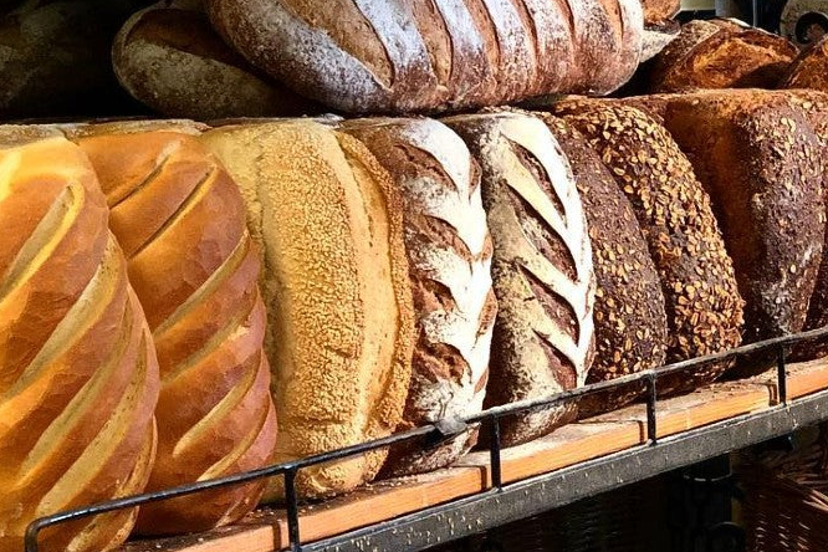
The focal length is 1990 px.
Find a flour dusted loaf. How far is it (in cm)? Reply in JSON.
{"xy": [423, 13], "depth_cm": 156.6}
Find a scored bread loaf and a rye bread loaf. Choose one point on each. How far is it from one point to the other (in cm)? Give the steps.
Scored bread loaf: at (190, 315), depth ≈ 127.4 cm
Rye bread loaf: at (325, 291), depth ≈ 135.7 cm
Difference across the image ≈ 7.7 cm
Depth difference = 135.7 − 127.4 = 8.3 cm
Distance = √(difference across the image² + depth difference²) = √(7.7² + 8.3²) = 11.3 cm
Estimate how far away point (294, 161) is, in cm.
136.8
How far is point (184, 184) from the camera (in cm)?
126.7
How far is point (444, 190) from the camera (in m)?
1.428
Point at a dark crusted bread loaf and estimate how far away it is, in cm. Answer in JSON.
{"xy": [614, 275], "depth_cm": 159.2}
